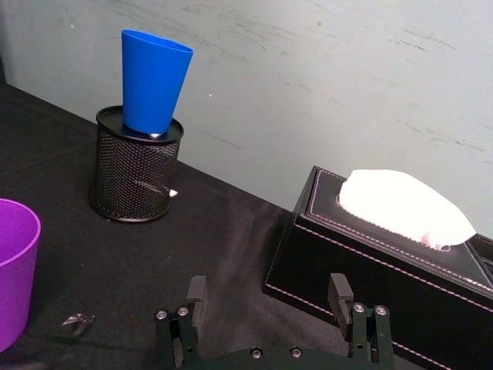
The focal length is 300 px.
The physical width of the blue cup comes out to 2.0 inches.
The length of the blue cup is about 3.6 inches.
